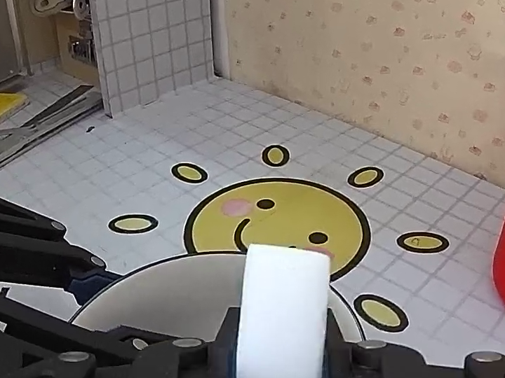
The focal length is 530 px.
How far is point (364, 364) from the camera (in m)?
0.098
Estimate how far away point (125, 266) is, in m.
0.311
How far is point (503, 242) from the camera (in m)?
0.275
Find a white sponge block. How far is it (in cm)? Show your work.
Position in the image: (280, 346)
Endpoints: (236, 352), (323, 356)
Span in the image = √((323 − 236)² + (356 − 352)²) = 87 px
True span ≈ 1.7 cm
Depth = focal length × true span / span in the image = 530 × 1.7 / 87 = 10.4 cm
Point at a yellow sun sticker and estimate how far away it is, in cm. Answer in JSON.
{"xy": [385, 315], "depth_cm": 28.0}
